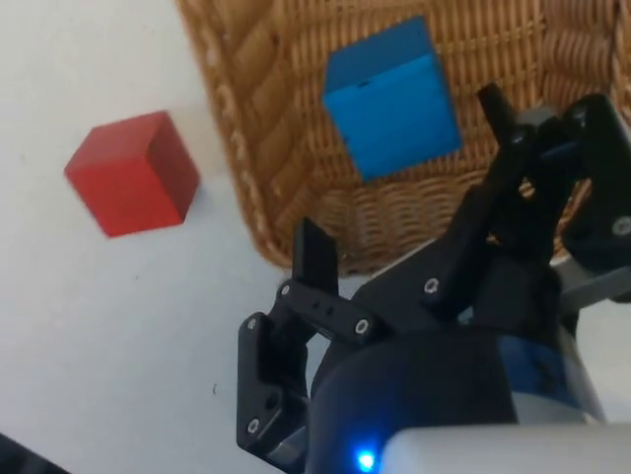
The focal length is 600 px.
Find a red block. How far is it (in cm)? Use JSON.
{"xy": [132, 175], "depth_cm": 31.9}
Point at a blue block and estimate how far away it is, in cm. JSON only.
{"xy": [393, 98], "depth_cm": 26.3}
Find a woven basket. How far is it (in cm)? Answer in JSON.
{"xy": [246, 158], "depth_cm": 29.6}
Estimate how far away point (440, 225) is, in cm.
33.5
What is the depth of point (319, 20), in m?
0.296
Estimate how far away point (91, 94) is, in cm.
34.6
